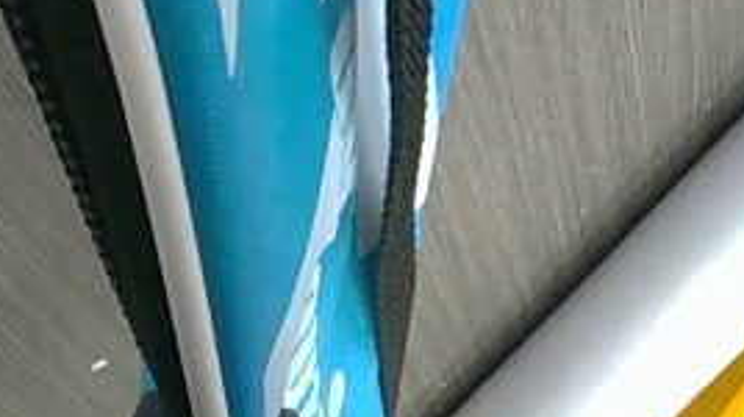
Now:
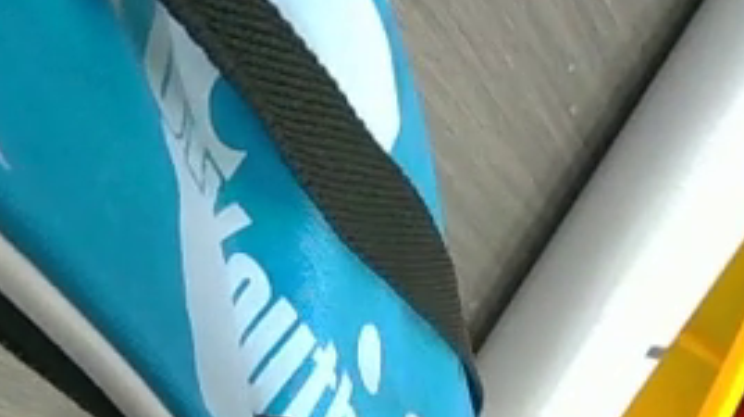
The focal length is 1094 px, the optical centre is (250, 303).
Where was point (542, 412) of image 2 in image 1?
out of view
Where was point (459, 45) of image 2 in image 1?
[505, 116]
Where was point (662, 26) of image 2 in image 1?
[679, 151]
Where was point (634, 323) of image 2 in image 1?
out of view
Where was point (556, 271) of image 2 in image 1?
[533, 366]
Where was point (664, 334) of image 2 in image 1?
out of view
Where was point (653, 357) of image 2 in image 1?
out of view
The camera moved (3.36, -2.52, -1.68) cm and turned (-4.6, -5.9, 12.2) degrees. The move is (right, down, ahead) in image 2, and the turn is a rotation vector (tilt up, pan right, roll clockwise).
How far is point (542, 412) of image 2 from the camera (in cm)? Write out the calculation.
Same point in image 1: out of view, so can't triangulate
Depth by eye ≈ 44.3 cm
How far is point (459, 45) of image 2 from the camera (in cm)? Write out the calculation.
Same point in image 1: (505, 116)
Lens distortion: small
With the camera's turn undone = (505, 116) rotated by (4.6, 5.9, -12.2) degrees = (575, -47)
Shift in x = 575 - 459 = 116 px
Pixels from centre = 575 - 250 = 325 px
Depth = (focal length · move right - pixels from centre · move ahead) / shift = (1094 · 3.36 - 325 · (-1.68)) / 116 = (3675.84 - (-546)) / 116 = 4221.84 / 116 = 36.4 cm
